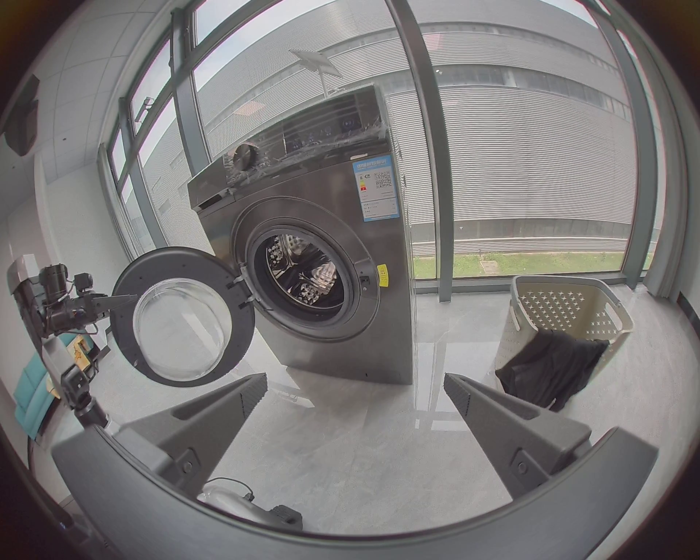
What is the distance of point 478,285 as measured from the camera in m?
0.942

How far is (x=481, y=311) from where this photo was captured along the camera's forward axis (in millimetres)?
841

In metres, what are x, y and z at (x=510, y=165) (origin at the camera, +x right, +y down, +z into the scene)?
(0.760, -0.544, 0.639)

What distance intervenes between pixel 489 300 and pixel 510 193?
571 mm

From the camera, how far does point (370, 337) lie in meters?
0.523

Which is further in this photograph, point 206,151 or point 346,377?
point 206,151

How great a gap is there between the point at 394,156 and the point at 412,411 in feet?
2.349

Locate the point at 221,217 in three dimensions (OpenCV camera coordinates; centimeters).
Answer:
(-35.4, -17.2, 44.9)

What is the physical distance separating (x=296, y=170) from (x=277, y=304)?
41.9 centimetres

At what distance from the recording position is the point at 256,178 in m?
0.354

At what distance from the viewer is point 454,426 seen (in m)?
0.458

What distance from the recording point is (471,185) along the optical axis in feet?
2.478

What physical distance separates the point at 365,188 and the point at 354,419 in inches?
27.23

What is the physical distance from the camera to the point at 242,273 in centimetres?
54.9

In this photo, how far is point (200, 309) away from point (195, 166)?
1.239m

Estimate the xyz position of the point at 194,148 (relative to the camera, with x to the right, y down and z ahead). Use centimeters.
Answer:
(-110.2, -93.1, 92.9)

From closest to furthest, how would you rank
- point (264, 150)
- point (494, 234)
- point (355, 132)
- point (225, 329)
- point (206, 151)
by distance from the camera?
point (355, 132) < point (264, 150) < point (225, 329) < point (494, 234) < point (206, 151)

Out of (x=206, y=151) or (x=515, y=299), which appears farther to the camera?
(x=206, y=151)

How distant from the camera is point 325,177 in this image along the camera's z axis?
323 millimetres

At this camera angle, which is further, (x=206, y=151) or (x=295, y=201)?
(x=206, y=151)

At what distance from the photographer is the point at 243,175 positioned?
0.354m

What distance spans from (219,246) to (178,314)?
23.7 cm

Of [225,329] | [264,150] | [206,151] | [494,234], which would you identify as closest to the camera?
[264,150]
